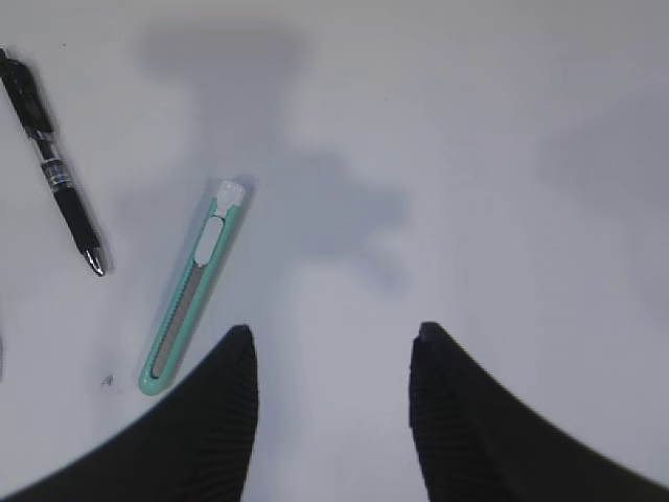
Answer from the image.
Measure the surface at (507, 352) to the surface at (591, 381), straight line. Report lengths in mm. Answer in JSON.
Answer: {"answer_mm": 50}
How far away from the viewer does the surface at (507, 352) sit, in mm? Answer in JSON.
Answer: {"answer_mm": 297}
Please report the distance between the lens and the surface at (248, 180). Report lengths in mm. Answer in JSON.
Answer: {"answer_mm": 305}
